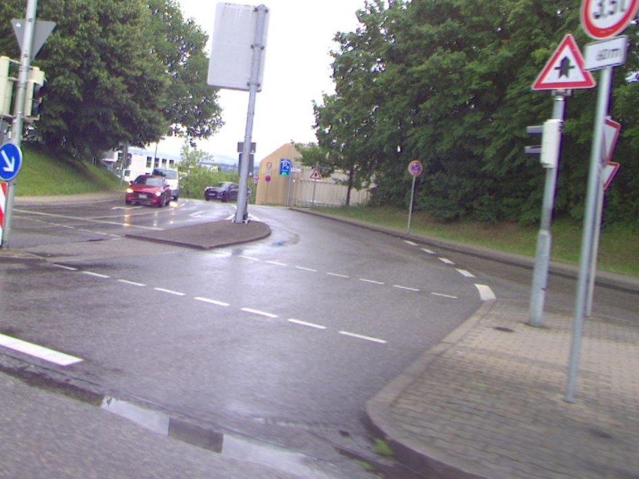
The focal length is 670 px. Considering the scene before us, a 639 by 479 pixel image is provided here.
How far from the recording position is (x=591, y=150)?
1132 inches

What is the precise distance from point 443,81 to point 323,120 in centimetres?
1473

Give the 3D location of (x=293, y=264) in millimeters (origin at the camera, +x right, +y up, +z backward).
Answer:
(-591, -506, -14502)

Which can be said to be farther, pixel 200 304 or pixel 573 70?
pixel 573 70

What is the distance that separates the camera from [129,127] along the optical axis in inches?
1481

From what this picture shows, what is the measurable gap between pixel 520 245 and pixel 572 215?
8.26ft

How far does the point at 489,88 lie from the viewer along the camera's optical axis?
30159 mm

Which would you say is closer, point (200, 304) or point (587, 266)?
point (200, 304)

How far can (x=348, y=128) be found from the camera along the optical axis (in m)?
47.2

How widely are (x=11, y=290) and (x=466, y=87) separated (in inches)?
982

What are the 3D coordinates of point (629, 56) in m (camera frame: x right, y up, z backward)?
(2.37, 1.39, -5.70)

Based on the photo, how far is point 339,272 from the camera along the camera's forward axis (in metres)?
13.8

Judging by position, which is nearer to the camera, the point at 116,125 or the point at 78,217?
the point at 78,217

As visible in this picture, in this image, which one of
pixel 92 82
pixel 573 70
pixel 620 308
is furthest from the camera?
pixel 92 82

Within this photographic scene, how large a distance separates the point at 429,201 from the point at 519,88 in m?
8.47

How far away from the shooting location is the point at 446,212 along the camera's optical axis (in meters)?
34.6

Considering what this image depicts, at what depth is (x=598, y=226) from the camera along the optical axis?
1129 inches

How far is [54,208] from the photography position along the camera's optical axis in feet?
77.1

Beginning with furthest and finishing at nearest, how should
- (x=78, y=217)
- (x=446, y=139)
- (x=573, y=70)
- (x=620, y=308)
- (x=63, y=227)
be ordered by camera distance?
(x=446, y=139)
(x=78, y=217)
(x=63, y=227)
(x=620, y=308)
(x=573, y=70)

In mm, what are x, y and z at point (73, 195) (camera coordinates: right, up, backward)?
(-11857, 2004, -31086)

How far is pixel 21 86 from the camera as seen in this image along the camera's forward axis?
106ft

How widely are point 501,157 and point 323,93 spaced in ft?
75.0

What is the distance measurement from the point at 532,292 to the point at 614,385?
7971 millimetres
